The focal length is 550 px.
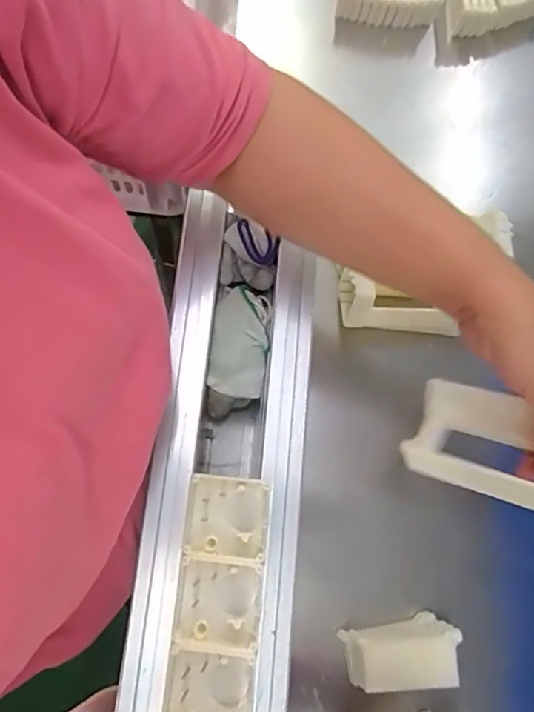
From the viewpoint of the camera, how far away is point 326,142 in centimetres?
30.5

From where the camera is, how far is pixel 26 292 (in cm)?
21.8

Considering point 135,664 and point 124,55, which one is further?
point 135,664

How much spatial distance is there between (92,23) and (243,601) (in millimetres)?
325

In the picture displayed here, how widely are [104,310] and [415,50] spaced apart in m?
0.584

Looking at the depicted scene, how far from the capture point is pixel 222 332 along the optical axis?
0.398 metres

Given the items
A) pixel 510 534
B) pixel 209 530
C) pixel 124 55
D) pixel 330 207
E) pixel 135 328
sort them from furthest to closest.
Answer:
1. pixel 510 534
2. pixel 209 530
3. pixel 330 207
4. pixel 135 328
5. pixel 124 55

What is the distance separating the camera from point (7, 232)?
0.667 ft

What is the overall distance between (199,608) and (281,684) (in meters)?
0.068

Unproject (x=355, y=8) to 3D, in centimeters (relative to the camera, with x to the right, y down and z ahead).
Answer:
(10.0, -39.3, 61.3)

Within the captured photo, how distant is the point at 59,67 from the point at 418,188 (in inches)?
7.50

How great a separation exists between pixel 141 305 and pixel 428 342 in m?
0.352

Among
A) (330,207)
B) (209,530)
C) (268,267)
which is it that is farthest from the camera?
(268,267)

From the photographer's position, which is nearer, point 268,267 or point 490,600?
point 268,267

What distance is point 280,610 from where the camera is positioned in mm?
353

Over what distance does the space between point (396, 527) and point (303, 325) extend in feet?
1.256

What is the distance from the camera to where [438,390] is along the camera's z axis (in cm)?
33.1

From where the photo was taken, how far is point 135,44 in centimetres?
23.2

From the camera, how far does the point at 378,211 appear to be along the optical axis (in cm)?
29.6

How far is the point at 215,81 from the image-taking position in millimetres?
281

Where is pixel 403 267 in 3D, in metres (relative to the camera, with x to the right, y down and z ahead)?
(0.076, -0.050, 0.310)

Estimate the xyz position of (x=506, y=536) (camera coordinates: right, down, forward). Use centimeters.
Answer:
(25.1, 18.8, 59.2)

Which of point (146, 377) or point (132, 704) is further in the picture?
point (132, 704)
